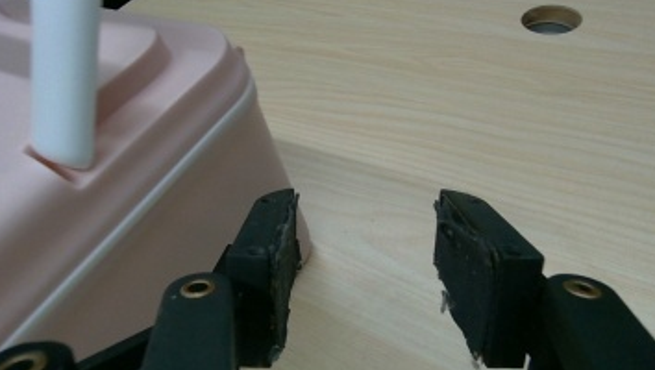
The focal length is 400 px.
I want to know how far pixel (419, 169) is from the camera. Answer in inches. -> 11.2 in
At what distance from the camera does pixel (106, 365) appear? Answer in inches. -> 2.5 in
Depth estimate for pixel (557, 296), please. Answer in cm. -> 6.5 cm
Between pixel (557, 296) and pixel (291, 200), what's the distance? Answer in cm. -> 5.9 cm
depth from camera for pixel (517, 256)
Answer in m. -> 0.069 m
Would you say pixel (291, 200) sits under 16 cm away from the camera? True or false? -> true
